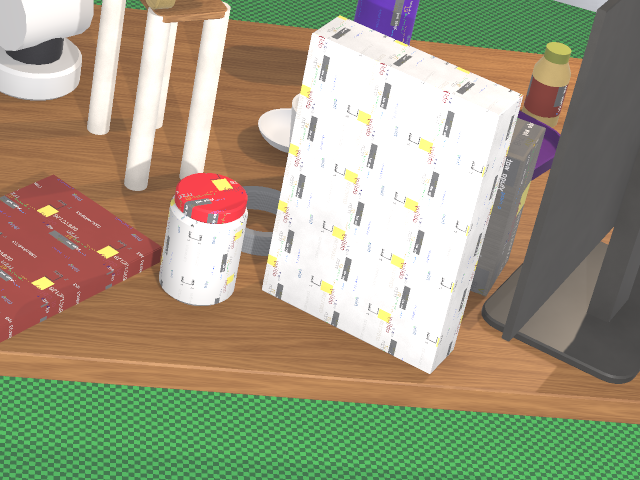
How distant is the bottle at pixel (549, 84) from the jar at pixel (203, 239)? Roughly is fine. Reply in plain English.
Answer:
The estimated distance from the bottle at pixel (549, 84) to the jar at pixel (203, 239) is 2 ft.
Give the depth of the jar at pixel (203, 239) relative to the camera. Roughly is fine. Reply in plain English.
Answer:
From the viewpoint of this photo, the jar at pixel (203, 239) is 6 ft away.
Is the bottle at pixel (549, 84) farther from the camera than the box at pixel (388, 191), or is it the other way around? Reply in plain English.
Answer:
Comparing the bottle at pixel (549, 84) with the box at pixel (388, 191), the object at greater depth is the bottle.
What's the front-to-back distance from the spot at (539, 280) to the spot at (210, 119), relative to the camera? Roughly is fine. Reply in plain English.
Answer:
From the viewpoint, the spot at (210, 119) is farther than the spot at (539, 280) by approximately 1 ft.
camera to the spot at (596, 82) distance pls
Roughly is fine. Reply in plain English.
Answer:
In this image, the depth of the spot at (596, 82) is roughly 5 ft.
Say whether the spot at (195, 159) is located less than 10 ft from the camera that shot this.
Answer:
yes
